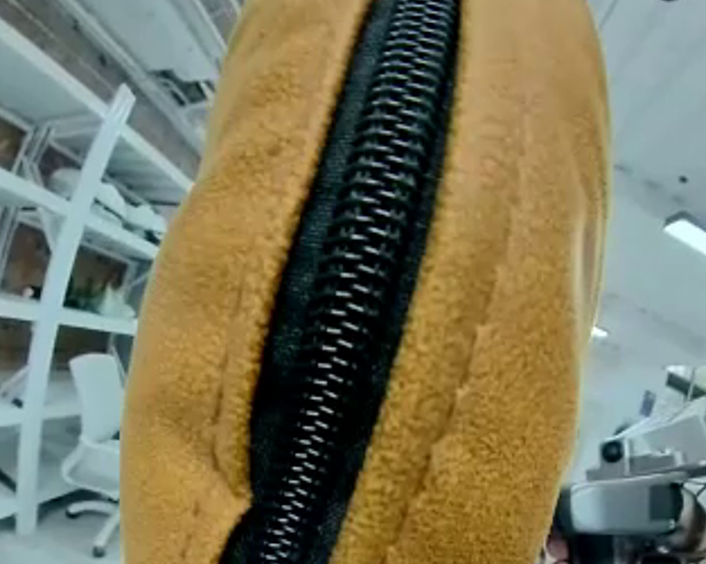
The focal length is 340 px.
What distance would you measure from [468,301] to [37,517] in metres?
1.96

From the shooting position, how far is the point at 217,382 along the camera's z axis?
0.06 metres

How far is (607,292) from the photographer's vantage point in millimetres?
3506

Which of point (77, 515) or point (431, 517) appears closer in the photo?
point (431, 517)

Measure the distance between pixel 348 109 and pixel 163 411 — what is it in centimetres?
8.4

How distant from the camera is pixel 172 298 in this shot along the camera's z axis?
6.9 centimetres

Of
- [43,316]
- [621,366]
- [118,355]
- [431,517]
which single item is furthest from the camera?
[621,366]

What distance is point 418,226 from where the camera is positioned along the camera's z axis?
7.9cm

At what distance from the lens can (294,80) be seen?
0.291ft

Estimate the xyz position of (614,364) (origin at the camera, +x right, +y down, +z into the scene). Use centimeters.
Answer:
(379.3, 91.2, 434.9)

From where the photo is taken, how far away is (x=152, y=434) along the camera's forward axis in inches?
2.32

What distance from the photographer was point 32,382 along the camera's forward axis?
951 millimetres

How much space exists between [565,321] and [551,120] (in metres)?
0.06

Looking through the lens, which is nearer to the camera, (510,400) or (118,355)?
(510,400)

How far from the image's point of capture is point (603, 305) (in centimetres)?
377.8

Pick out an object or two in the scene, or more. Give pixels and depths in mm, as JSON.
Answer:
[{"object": "pillow", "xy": [368, 271], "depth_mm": 74}, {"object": "black zipper", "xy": [334, 319], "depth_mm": 70}]

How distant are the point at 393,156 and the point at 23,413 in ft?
5.15

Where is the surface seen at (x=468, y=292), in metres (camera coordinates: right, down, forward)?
(0.024, 0.001, 0.074)
